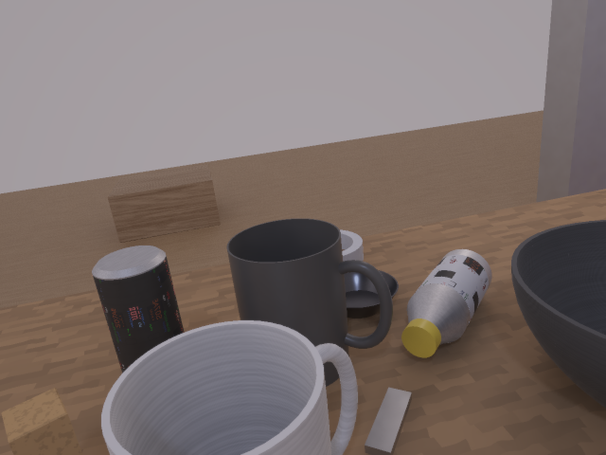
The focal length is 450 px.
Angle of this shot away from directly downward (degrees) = 70°
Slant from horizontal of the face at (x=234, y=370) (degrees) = 89°
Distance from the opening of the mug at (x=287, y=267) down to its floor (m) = 0.119 metres
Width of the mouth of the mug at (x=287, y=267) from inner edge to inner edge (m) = 0.092 metres
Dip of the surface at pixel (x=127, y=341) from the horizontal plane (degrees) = 90°
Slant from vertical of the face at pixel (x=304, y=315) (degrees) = 0°
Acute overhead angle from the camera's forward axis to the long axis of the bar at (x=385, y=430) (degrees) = 28°
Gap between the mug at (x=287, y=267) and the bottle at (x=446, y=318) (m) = 0.018 metres
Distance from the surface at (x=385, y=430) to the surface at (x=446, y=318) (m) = 0.113 metres
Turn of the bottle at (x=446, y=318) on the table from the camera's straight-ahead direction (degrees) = 36°
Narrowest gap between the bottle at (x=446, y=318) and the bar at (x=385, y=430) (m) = 0.038 metres
